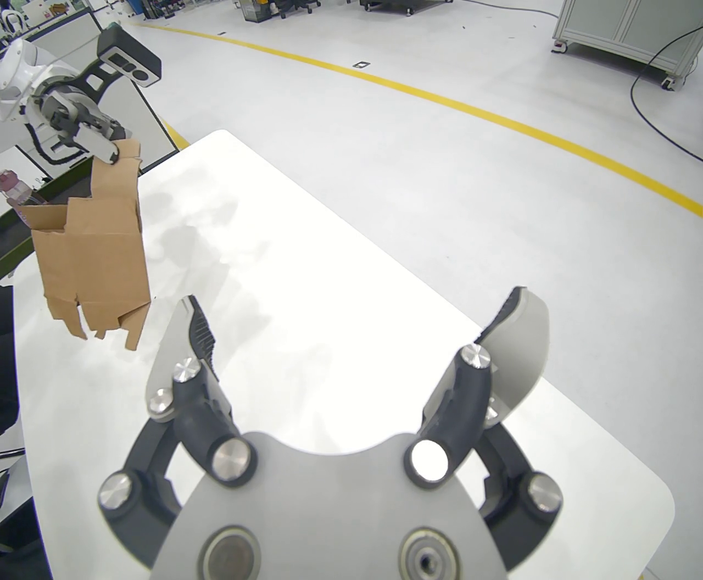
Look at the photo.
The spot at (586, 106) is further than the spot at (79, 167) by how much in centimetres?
~61.8 centimetres.
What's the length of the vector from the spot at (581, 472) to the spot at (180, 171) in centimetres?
~82.7 centimetres.
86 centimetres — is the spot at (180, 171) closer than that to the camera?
Yes.
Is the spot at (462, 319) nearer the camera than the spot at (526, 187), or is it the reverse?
The spot at (462, 319).
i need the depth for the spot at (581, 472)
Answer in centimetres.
~23.2 centimetres.
